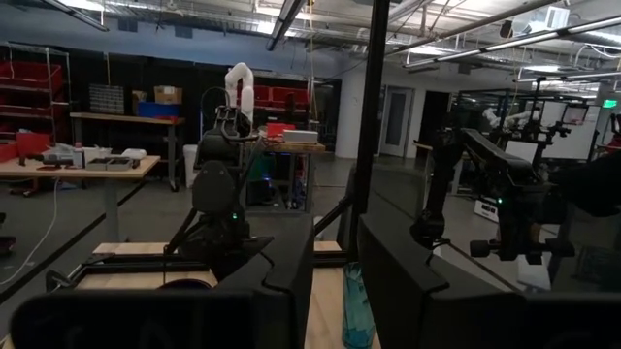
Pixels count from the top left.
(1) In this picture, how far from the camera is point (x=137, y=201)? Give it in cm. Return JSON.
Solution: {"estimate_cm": 380.2}
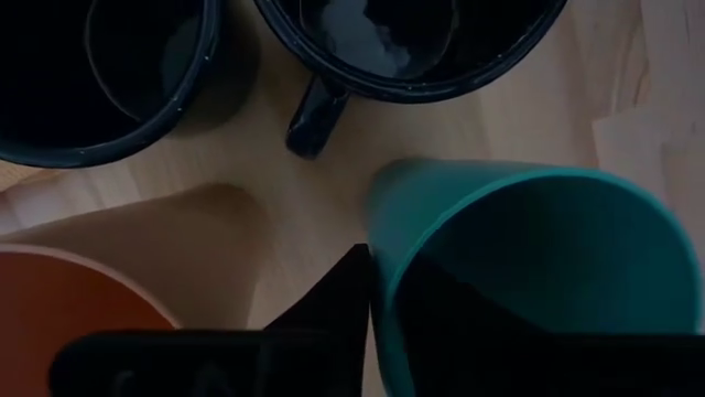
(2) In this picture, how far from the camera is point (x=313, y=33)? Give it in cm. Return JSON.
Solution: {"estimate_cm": 19.1}
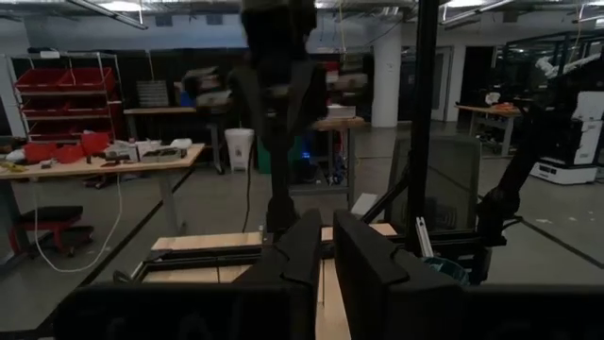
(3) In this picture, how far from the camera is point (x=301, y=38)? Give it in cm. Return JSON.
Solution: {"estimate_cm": 29.2}
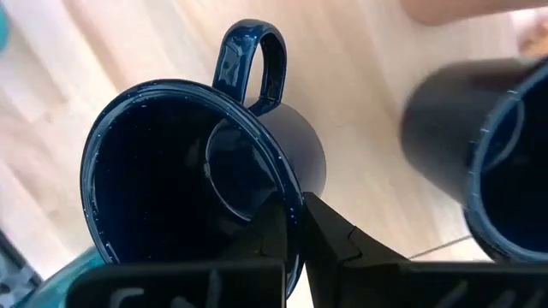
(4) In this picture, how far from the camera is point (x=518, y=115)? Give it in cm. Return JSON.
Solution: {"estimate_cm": 19.5}
